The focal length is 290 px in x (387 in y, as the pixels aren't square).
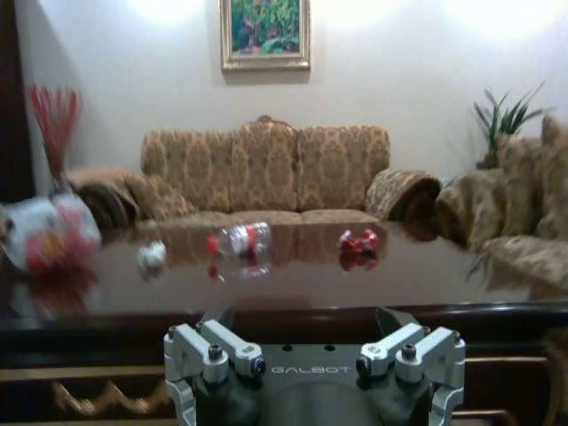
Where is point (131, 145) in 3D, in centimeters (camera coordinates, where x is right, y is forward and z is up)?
(-148.4, 274.1, 51.9)

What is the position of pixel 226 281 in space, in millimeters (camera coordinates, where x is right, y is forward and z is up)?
(-155, 739, -123)

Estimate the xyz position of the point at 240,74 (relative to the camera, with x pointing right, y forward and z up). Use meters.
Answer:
(-0.431, 2.683, 0.996)

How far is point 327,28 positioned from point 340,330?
8.308ft

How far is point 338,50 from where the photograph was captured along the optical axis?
8.710 feet

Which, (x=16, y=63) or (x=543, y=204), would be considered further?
(x=16, y=63)

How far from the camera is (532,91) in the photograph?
2.670 m

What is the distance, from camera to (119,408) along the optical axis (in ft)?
2.102

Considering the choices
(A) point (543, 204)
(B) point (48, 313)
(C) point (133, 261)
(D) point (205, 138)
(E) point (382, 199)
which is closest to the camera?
(B) point (48, 313)

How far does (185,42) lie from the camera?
2660 mm

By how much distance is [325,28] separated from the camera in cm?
263.9

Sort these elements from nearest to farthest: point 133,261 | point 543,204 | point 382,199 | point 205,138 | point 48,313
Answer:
point 48,313 → point 133,261 → point 543,204 → point 382,199 → point 205,138

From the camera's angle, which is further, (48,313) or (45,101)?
(45,101)

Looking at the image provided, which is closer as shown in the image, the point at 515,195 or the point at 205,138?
the point at 515,195

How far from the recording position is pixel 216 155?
8.026 feet

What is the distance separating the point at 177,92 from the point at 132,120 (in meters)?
0.471

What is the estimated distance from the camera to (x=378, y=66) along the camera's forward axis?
2.664 metres

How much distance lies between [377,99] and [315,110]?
58.4 centimetres

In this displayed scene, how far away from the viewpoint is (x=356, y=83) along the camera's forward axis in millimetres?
2681

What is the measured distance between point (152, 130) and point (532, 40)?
346.2 centimetres

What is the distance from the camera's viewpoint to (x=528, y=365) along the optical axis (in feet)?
2.092

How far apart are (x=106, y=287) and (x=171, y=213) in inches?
54.12

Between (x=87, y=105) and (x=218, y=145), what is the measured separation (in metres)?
1.376
